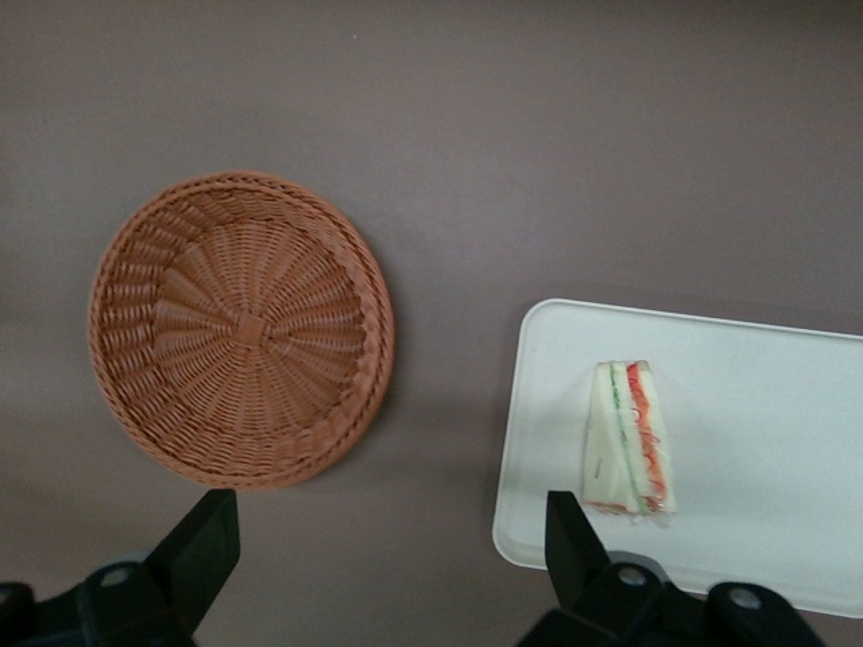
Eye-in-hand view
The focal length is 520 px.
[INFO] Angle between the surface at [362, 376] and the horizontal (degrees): 57
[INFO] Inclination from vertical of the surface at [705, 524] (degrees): 90
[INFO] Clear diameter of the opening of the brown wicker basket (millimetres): 274
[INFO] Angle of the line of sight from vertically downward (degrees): 6
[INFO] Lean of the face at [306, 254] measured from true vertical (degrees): 83
